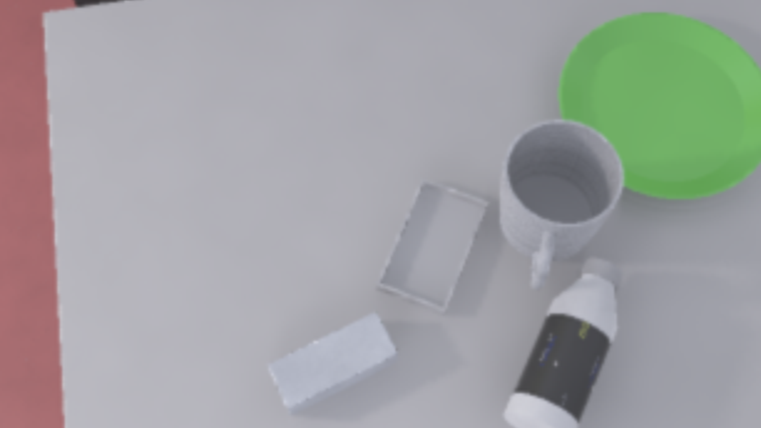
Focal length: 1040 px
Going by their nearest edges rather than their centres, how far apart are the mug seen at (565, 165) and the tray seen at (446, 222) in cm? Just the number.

0.9

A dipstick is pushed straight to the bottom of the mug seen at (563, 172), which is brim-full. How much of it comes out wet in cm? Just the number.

8.0

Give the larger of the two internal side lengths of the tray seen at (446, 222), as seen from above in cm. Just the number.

9.5

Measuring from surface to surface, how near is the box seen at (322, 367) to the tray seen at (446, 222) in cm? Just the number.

2.4

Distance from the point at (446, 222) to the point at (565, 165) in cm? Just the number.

10.7

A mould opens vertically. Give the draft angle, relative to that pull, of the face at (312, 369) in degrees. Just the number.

90

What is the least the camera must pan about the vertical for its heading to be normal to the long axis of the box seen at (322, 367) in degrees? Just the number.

27

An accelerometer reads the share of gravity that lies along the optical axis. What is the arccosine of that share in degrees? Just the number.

23

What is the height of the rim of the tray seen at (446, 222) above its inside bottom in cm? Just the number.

0.9

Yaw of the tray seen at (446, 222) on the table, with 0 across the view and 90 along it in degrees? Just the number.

68

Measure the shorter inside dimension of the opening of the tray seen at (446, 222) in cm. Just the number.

5.3

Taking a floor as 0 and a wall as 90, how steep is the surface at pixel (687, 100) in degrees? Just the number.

0

